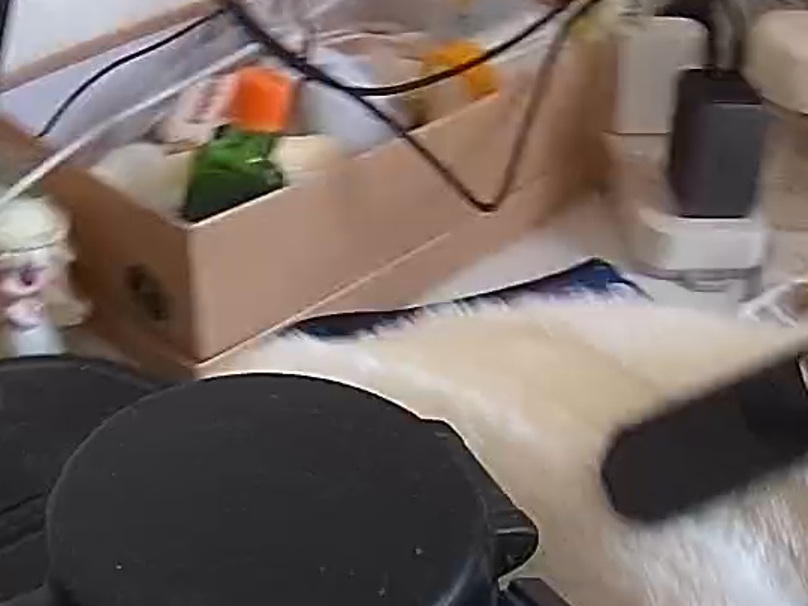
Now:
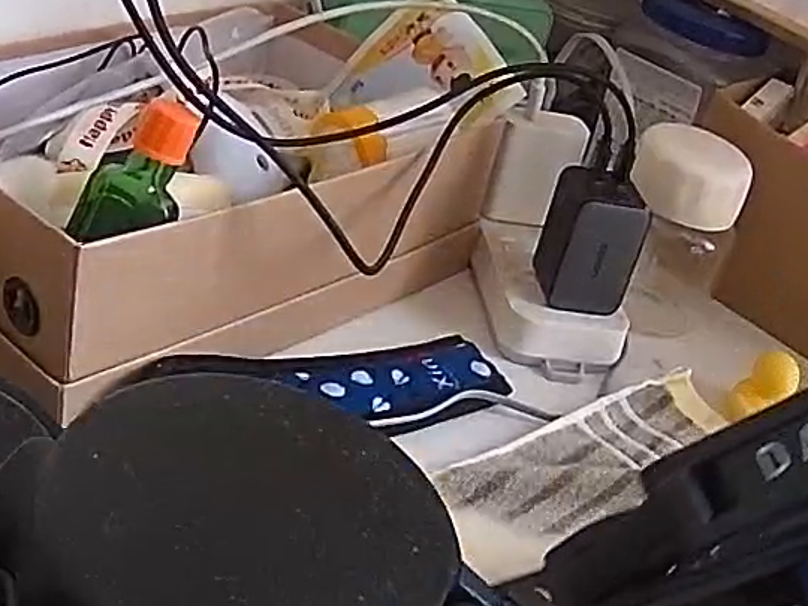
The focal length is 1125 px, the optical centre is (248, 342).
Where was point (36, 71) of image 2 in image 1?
[138, 55]
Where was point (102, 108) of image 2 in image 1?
[205, 82]
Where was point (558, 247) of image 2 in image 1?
[685, 154]
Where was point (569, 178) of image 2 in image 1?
[687, 82]
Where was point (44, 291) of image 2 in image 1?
[165, 274]
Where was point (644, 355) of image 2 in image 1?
[788, 252]
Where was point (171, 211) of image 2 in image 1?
[277, 178]
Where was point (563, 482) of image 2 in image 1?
hidden
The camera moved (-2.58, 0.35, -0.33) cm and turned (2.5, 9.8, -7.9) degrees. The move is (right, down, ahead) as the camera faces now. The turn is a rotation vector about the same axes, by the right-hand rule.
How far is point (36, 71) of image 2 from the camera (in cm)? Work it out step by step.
Same point in image 1: (138, 55)
Lens distortion: too large to triangulate
Depth by eye ~ 56.2 cm
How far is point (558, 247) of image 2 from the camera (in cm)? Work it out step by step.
Same point in image 1: (685, 154)
Lens distortion: too large to triangulate
Depth by eye ~ 54.8 cm
